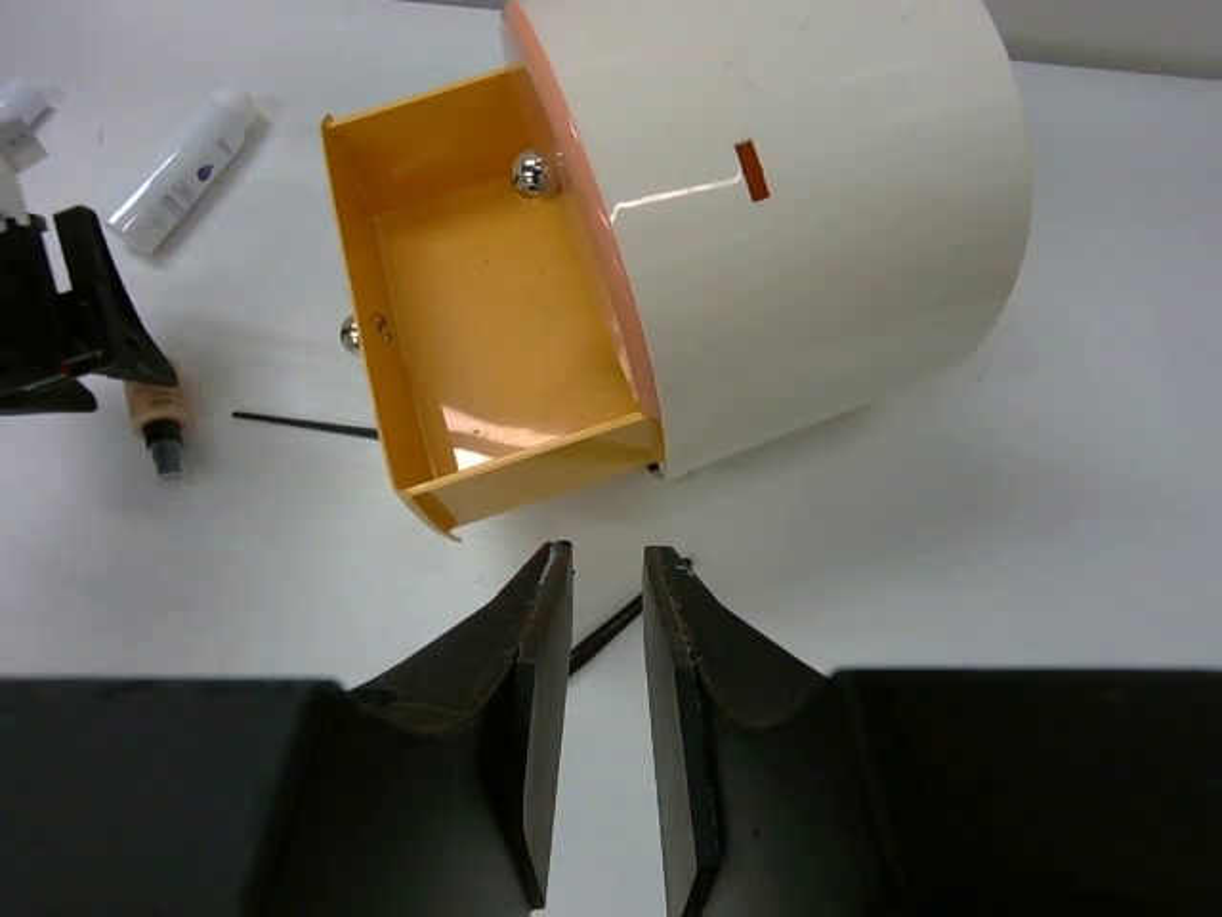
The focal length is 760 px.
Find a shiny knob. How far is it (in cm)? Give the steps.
Pixel: (531, 172)
Endpoints: (527, 150), (536, 196)
Apparent span = √((536 − 527)² + (196 − 150)²) = 47 px
Physical span ≈ 1.9 cm
Depth = focal length × physical span / apparent span = 760 × 1.9 / 47 = 30.7 cm
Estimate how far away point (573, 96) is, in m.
0.268
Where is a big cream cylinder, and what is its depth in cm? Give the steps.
Pixel: (799, 172)
Endpoints: (591, 239), (1013, 85)
Apparent span = √((1013 − 591)² + (239 − 85)²) = 449 px
Physical span ≈ 16.4 cm
Depth = focal length × physical span / apparent span = 760 × 16.4 / 449 = 27.8 cm
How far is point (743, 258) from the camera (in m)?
0.272
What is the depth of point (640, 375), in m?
0.295
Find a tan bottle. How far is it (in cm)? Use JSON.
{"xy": [159, 409], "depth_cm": 51.0}
